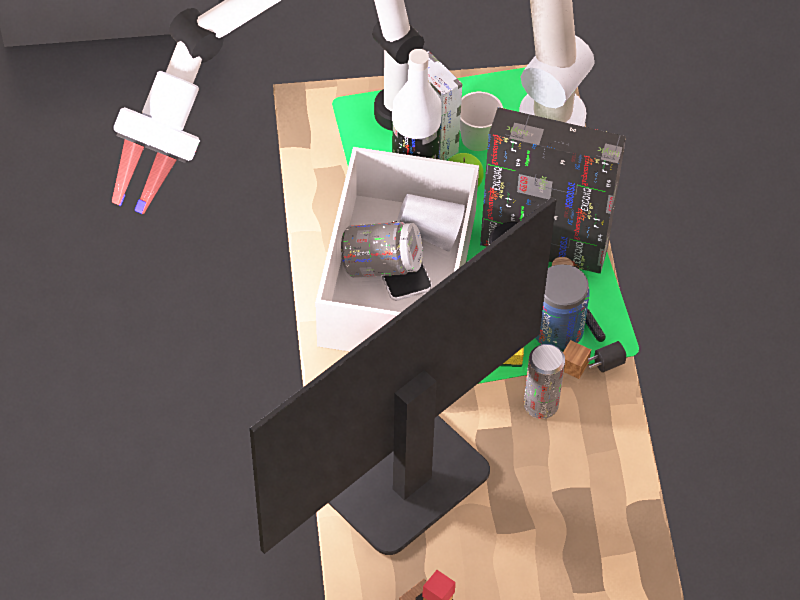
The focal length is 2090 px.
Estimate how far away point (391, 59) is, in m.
3.33
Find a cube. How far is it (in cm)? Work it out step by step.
Location: (576, 359)
Opposite edges: (568, 373), (581, 346)
Size in the image = sqrt((581 - 568)^2 + (373 - 346)^2) = 30 px
True size: about 4.7 cm
Distance = focal length * true size / size in the image = 2090 * 4.7 / 30 = 327.4 cm
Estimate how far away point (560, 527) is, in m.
3.05
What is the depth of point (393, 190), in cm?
334.8
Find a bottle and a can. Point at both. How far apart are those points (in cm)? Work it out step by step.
Bottle: pixel (417, 112), depth: about 321.5 cm
Can: pixel (544, 381), depth: about 305.8 cm
Gap across the image: about 44.7 cm
Depth gap = 321.5 - 305.8 = 15.7 cm
Straight-line distance = sqrt(gap across the image^2 + depth gap^2) = sqrt(44.7^2 + 15.7^2) = 47.4 cm
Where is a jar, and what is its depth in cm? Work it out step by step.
Location: (564, 306)
Opposite edges: (544, 303), (586, 311)
Size in the image = sqrt((586 - 544)^2 + (311 - 303)^2) = 43 px
True size: about 6.5 cm
Distance = focal length * true size / size in the image = 2090 * 6.5 / 43 = 315.9 cm
